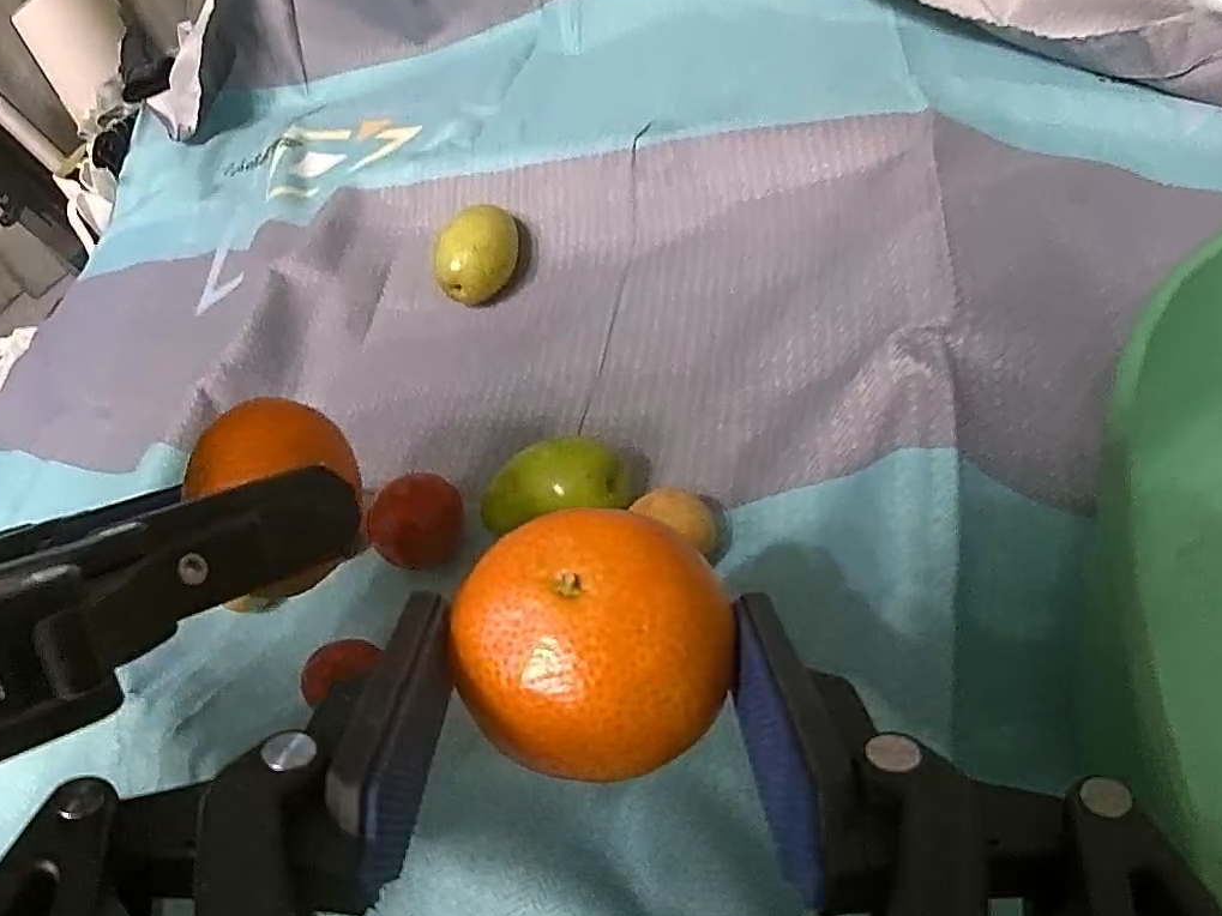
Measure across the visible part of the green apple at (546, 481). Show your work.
Real span ≈ 4.6 cm
Edges: (481, 497), (630, 463)
Span in the image = sqrt((630 - 481)^2 + (497 - 463)^2) = 153 px
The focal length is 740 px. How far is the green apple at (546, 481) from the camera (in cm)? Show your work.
Distance = focal length * real span / span in the image = 740 * 4.6 / 153 = 22.2 cm
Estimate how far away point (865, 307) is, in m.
0.217
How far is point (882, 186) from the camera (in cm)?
24.6
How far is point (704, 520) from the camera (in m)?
0.197
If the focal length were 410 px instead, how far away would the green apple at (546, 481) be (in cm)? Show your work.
Distance = focal length * real span / span in the image = 410 * 4.6 / 153 = 12.3 cm
